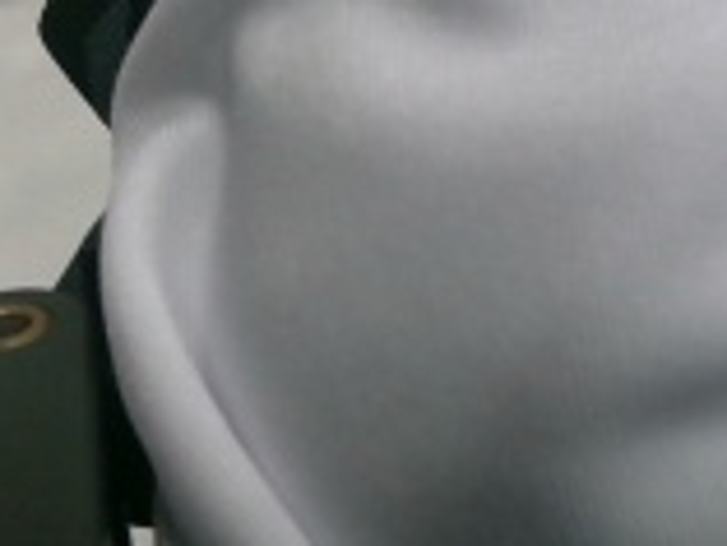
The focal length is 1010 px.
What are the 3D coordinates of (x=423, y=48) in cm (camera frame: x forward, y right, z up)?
(6.4, 0.4, 1.4)

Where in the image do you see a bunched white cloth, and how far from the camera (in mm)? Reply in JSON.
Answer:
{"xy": [571, 307], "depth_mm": 61}

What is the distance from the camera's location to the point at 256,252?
0.235ft

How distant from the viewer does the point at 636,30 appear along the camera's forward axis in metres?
0.060

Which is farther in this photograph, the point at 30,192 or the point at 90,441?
the point at 30,192

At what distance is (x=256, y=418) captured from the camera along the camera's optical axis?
72mm

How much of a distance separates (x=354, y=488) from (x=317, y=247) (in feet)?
0.055

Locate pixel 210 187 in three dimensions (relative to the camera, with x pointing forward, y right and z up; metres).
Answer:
(0.075, -0.011, 0.006)

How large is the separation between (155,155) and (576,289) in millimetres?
35

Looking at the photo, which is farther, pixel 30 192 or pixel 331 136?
pixel 30 192

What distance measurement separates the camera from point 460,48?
6.3cm

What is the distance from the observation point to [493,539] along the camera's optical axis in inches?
2.57

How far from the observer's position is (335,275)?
0.222 ft

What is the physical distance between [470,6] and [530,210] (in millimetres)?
14

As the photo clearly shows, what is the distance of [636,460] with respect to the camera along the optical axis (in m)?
0.061

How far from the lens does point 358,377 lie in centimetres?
6.8
